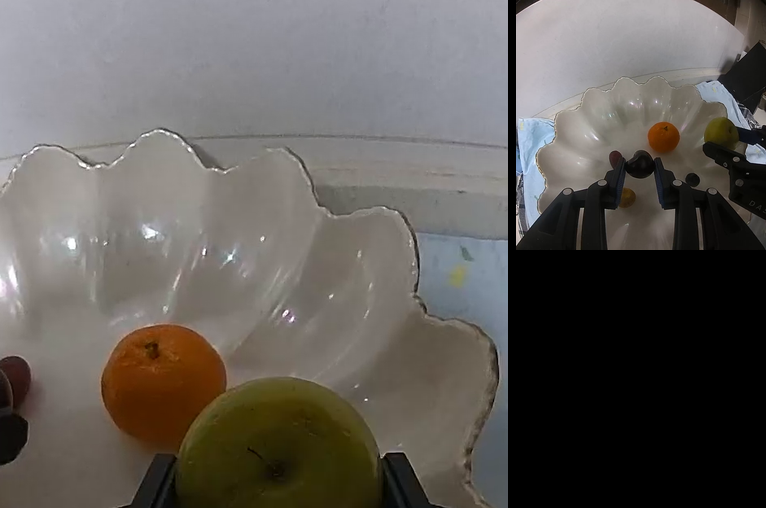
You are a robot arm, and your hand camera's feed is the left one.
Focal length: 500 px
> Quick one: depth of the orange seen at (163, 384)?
166 mm
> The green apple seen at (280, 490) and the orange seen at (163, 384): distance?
86 mm
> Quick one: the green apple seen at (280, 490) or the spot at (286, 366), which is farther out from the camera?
The spot at (286, 366)
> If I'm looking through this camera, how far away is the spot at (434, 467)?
124 mm
